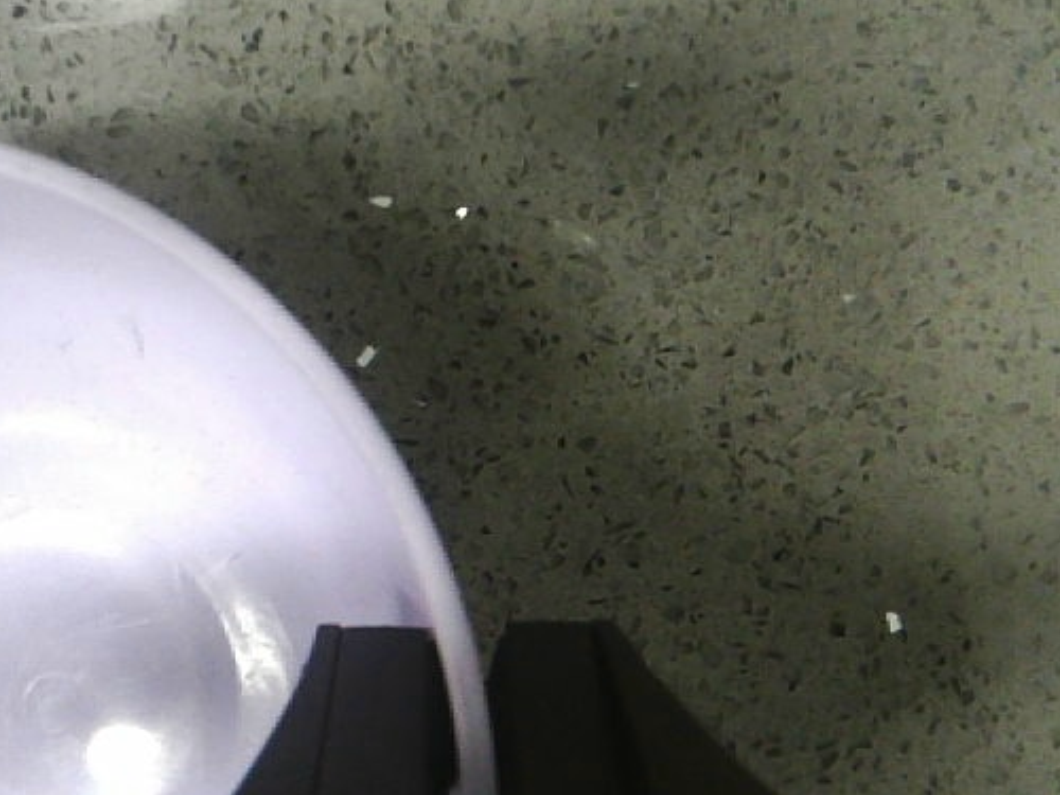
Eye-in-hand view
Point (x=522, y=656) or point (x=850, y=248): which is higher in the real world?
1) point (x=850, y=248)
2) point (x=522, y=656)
2
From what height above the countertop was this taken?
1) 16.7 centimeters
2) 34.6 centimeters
1
